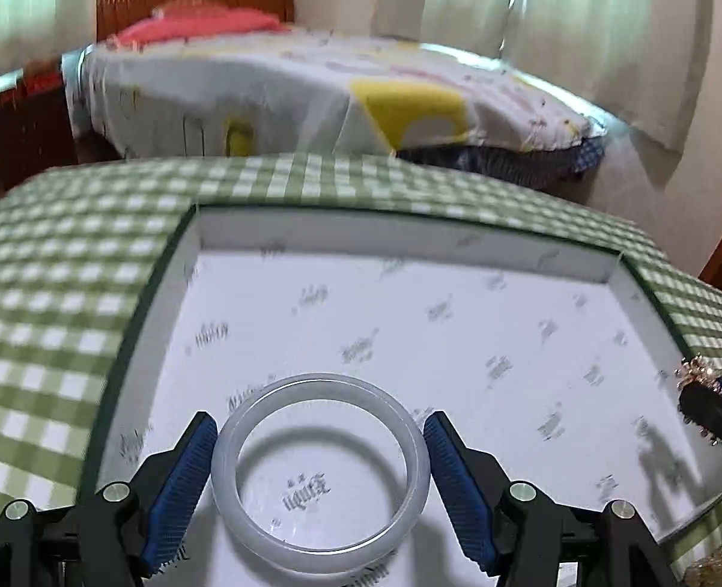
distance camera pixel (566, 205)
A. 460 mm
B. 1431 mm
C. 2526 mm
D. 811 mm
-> A
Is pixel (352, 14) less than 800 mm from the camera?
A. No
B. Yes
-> A
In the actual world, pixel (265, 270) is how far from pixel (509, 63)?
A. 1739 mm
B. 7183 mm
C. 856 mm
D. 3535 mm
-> A
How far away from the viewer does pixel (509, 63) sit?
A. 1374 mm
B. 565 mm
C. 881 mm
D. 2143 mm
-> A
